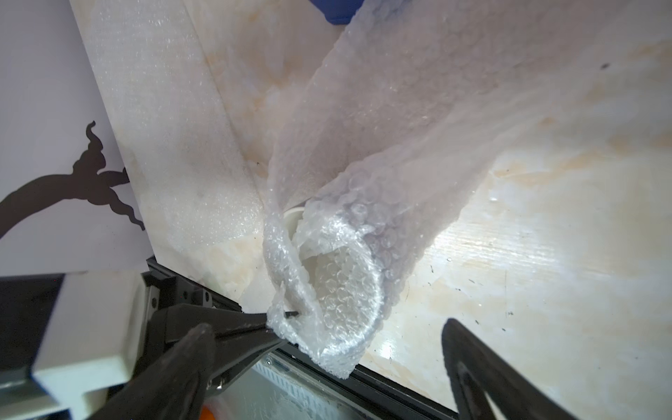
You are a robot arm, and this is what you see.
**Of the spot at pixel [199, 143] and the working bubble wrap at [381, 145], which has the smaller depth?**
the working bubble wrap at [381, 145]

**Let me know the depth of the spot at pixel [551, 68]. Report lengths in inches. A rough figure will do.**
5 inches or so.

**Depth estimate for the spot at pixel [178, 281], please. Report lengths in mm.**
179 millimetres from the camera.

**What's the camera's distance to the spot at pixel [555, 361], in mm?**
The spot at pixel [555, 361] sits about 172 millimetres away.

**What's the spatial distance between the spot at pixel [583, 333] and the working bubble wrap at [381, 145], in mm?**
Somewhere around 185 millimetres.

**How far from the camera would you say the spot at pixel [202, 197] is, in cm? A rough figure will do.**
The camera is 37 centimetres from the spot at pixel [202, 197].

